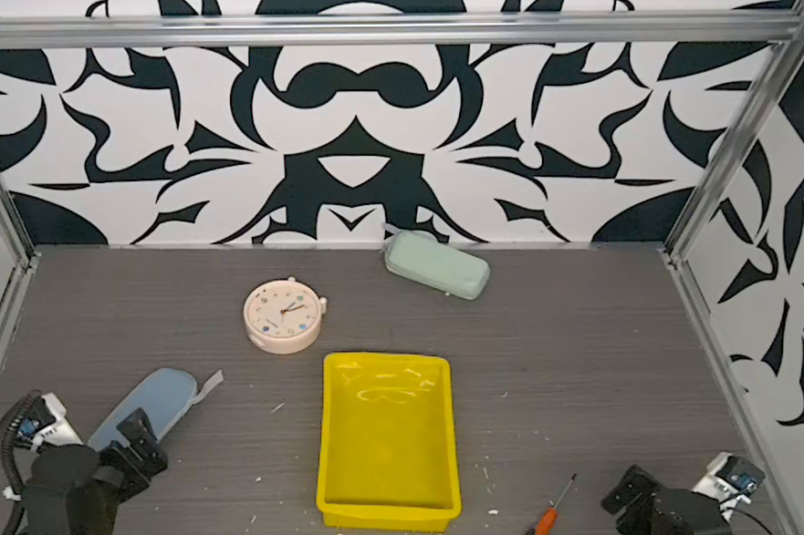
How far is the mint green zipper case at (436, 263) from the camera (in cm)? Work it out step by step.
Edge pixels: (385, 241), (487, 285)
Actual span ~ 19.4 cm
Apparent span = sqrt((487 - 385)**2 + (285 - 241)**2) = 111 px
Focal length ~ 690 px
Depth = focal length * actual span / apparent span = 690 * 19.4 / 111 = 120.6 cm
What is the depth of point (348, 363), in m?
1.019
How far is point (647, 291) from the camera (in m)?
1.217
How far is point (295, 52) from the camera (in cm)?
100.7
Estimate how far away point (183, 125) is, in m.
1.097
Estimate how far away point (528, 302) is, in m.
1.184
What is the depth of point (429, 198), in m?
1.199
